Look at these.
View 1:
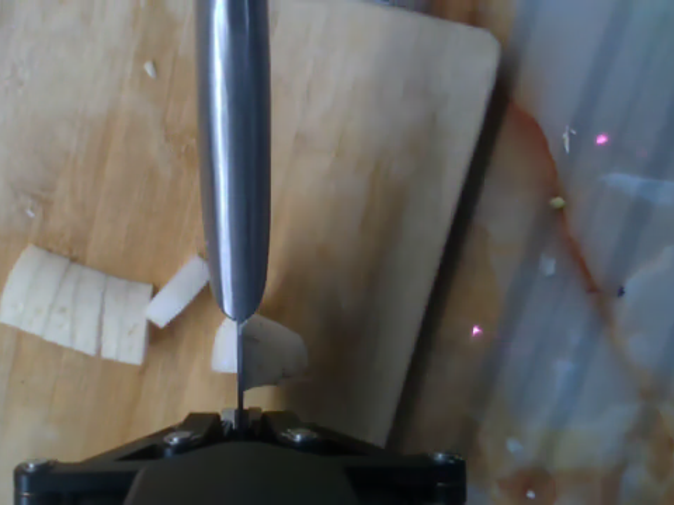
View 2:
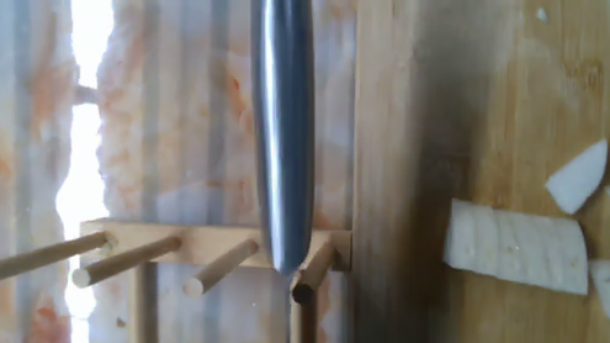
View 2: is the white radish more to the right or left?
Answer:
right
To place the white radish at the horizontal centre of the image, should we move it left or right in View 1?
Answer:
right
